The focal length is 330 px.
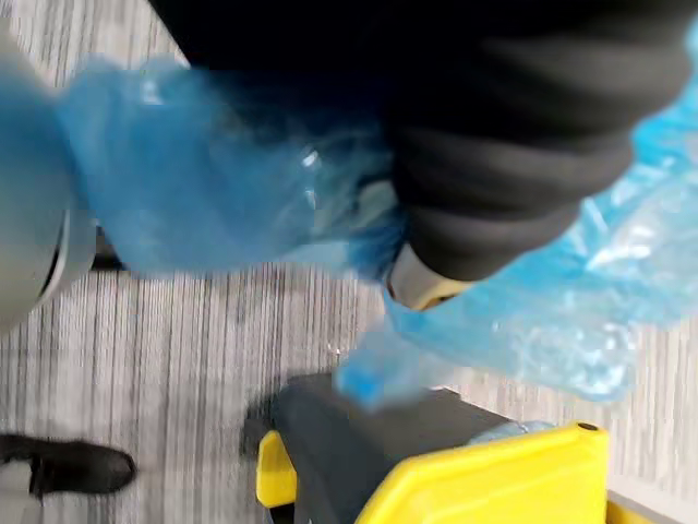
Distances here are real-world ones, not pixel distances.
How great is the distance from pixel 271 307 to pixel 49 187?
19.67 inches

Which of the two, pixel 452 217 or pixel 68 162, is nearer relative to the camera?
pixel 452 217

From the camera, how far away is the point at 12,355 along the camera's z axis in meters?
0.448

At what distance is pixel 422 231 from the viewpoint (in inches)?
2.90

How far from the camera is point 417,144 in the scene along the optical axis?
6.3cm

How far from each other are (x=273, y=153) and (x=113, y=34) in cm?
63.2

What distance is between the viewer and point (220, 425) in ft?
1.847

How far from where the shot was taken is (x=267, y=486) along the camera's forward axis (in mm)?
538

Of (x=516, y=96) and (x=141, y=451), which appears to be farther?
(x=141, y=451)

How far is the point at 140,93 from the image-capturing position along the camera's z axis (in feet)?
0.254

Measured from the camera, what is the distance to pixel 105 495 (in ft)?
1.584

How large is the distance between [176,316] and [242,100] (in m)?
0.543

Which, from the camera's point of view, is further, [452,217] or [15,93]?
[15,93]

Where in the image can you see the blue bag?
(208, 186)

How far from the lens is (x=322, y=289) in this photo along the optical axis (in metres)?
0.643

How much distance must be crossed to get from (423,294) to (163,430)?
0.599 metres

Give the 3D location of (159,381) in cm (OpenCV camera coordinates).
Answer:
(-31.7, 17.4, 52.5)

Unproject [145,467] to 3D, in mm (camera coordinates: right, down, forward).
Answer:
(-337, 308, 518)
